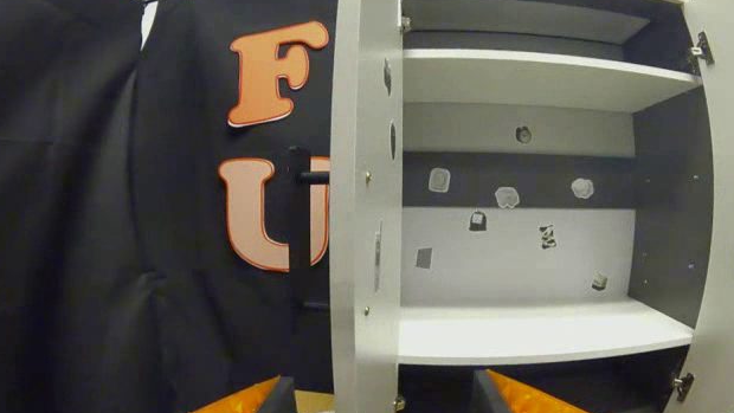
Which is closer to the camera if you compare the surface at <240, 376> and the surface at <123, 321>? the surface at <123, 321>
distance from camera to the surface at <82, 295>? 73.6 cm
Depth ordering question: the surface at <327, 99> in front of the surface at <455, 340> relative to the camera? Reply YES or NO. NO
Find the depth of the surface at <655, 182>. 55.9 cm
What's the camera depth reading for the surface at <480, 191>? 73.6 cm
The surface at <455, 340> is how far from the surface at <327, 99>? 69.1 cm
